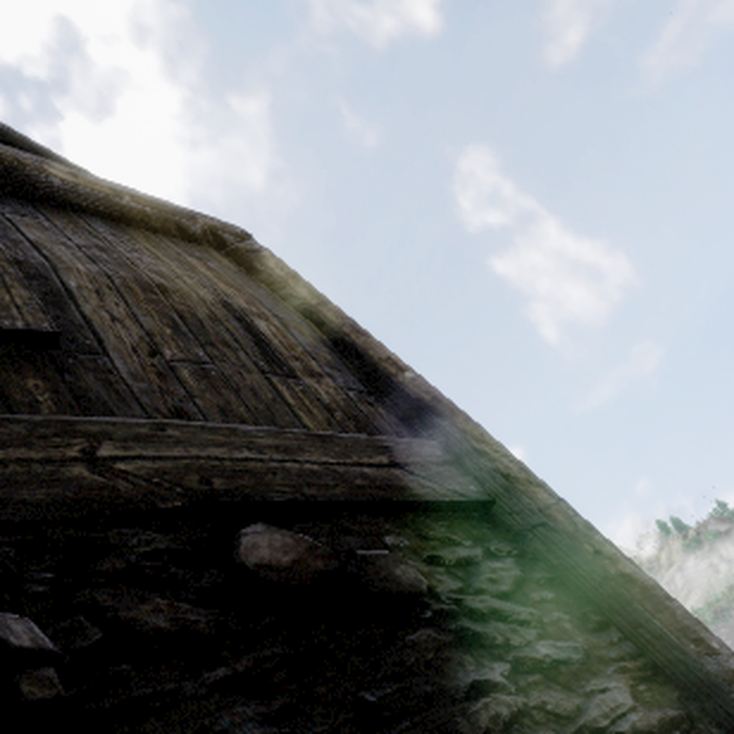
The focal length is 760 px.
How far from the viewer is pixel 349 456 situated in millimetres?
3048

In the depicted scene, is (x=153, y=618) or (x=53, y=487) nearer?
(x=153, y=618)

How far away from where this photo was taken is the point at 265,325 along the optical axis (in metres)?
3.86

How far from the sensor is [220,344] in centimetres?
339

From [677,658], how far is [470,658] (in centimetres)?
102

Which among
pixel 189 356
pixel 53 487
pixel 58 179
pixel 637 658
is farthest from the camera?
pixel 58 179

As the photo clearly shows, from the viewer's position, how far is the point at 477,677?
2.31 metres

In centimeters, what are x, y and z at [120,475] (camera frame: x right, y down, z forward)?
(-72, 32, 223)

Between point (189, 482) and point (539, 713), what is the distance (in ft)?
4.15

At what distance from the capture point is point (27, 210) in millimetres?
3760

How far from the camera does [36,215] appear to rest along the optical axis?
12.3ft

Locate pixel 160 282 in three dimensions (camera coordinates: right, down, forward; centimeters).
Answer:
(-98, -40, 359)

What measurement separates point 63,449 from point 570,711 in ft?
5.68

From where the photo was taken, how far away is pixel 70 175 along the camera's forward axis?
13.7ft

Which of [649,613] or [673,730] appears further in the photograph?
[649,613]

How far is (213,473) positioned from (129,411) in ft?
1.31

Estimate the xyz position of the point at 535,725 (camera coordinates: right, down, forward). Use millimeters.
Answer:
(489, 1045, 2242)

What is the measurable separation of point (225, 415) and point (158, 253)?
1.50 m

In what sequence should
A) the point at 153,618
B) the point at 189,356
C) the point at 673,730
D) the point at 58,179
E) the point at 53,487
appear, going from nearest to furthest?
the point at 153,618 → the point at 53,487 → the point at 673,730 → the point at 189,356 → the point at 58,179

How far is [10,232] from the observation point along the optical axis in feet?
11.0

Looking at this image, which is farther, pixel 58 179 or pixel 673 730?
pixel 58 179

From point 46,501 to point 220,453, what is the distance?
0.68 m

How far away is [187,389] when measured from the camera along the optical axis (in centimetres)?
294
